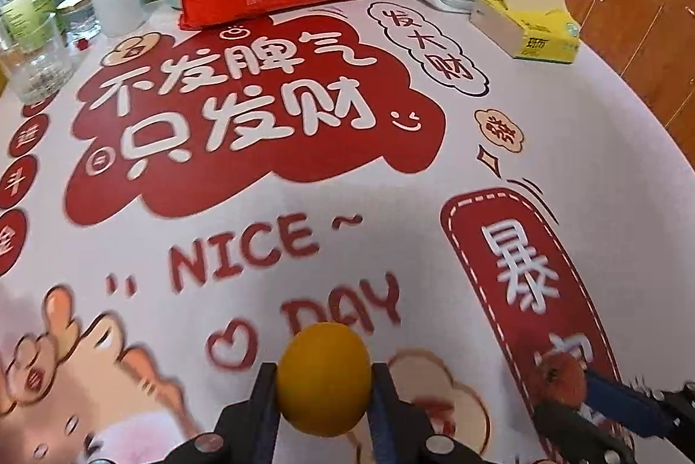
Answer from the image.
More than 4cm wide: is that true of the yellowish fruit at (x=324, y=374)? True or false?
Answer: false
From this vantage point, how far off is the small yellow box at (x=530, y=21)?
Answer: 31.1cm
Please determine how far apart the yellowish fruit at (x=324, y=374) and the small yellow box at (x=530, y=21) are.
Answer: 48.2cm
